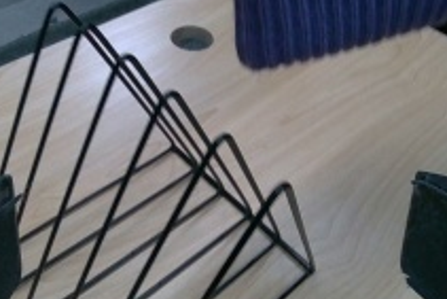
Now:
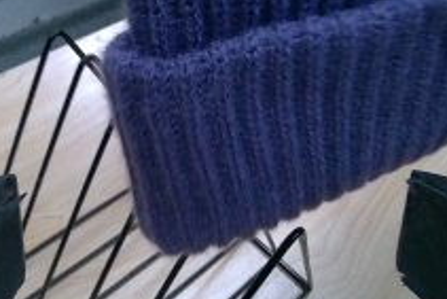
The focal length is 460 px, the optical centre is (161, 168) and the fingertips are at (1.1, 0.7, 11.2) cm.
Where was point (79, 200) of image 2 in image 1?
[68, 190]
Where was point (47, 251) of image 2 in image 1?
[41, 236]
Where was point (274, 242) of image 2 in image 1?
[277, 226]
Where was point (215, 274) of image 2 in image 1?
[216, 255]
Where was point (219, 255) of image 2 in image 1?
[220, 237]
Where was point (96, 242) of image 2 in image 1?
[86, 230]
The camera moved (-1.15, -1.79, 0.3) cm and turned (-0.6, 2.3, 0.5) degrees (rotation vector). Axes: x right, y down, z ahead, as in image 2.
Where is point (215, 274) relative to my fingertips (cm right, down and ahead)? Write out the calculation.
Match in image 1: (216, 255)
Lens distortion: small
Without the rotation = (216, 255) rotated by (0.6, -2.3, -0.5) degrees = (198, 249)
Parallax in y = 249 - 274 = -25 px
Pixels from centre = 249 - 168 = 81 px
Depth = (focal length * move down - pixels from centre * move ahead) / parallax = (460 * (-1.79) - 81 * 0.3) / (-25) = (-823.4 - 24.3) / (-25) = -847.7 / (-25) = 33.9 cm
Right of the camera = (x - centre x) * depth / focal length = (215 - 161) * 33.9 / 460 = 4.0 cm
Down from the camera = (y - centre y) * depth / focal length = (274 - 168) * 33.9 / 460 = 7.8 cm
From the fingertips = (right, down, depth) - fingertips = (4.0, 7.8, 33.9) - (1.1, 0.7, 11.2) = (2.9, 7.1, 22.7) cm
Between the fingers? no
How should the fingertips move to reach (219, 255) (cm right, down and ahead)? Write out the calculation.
Match in image 1: (220, 237)
Lens distortion: small
Without the rotation = (220, 237) rotated by (0.6, -2.3, -0.5) degrees = (202, 231)
Parallax in y = 231 - 255 = -24 px
Pixels from centre = 231 - 168 = 63 px
Depth = (focal length * move down - pixels from centre * move ahead) / parallax = (460 * (-1.79) - 63 * 0.3) / (-24) = (-823.4 - 18.9) / (-24) = -842.3 / (-24) = 35.1 cm
Right of the camera = (x - centre x) * depth / focal length = (219 - 161) * 35.1 / 460 = 4.4 cm
Down from the camera = (y - centre y) * depth / focal length = (255 - 168) * 35.1 / 460 = 6.6 cm
From the fingertips = (right, down, depth) - fingertips = (4.4, 6.6, 35.1) - (1.1, 0.7, 11.2) = (3.3, 5.9, 23.9) cm
Between the fingers? no
